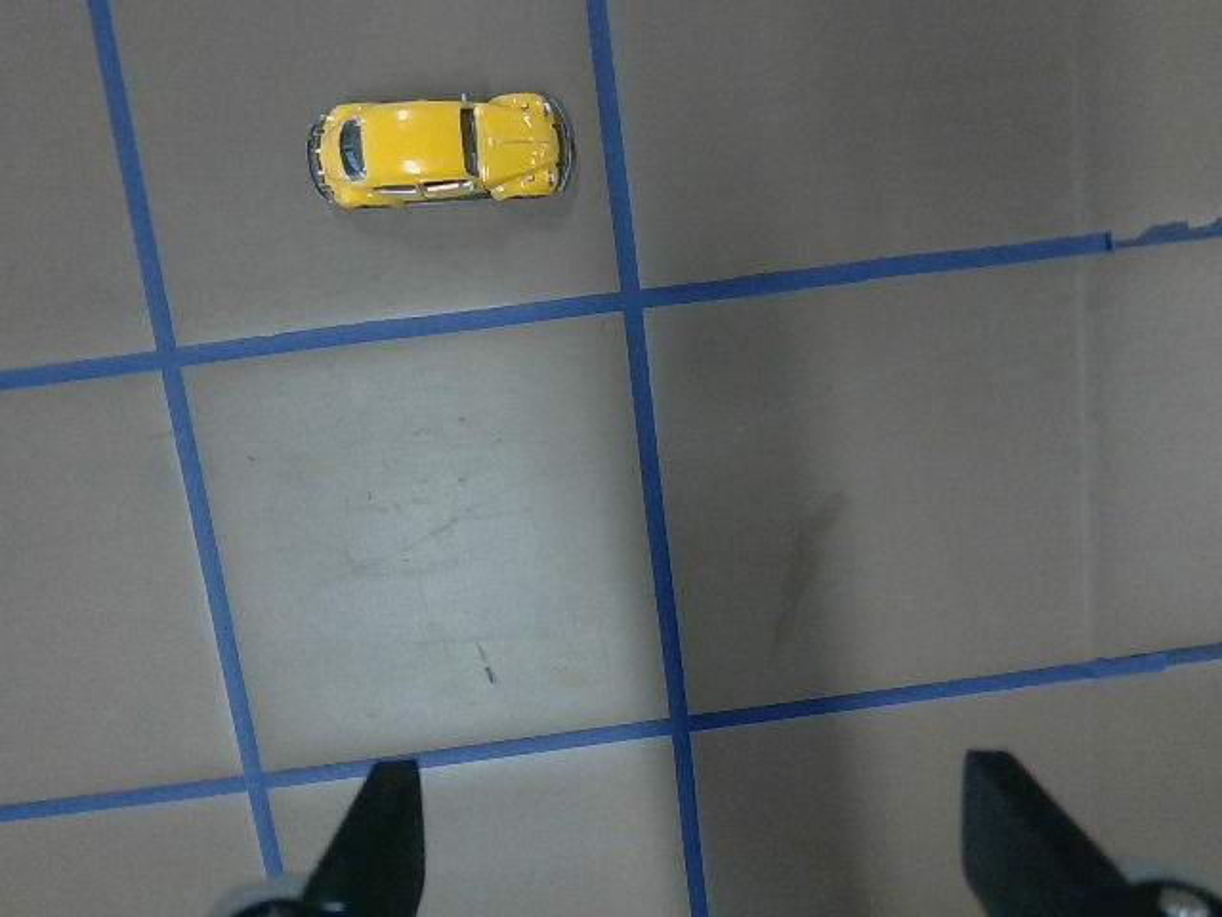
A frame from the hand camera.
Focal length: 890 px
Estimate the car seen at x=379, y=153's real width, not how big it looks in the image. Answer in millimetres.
For the car seen at x=379, y=153, the width is 45 mm.
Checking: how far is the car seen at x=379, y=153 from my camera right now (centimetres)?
The distance from the camera to the car seen at x=379, y=153 is 41.7 cm.
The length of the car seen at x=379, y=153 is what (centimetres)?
Lengthwise, the car seen at x=379, y=153 comes in at around 12.7 cm.
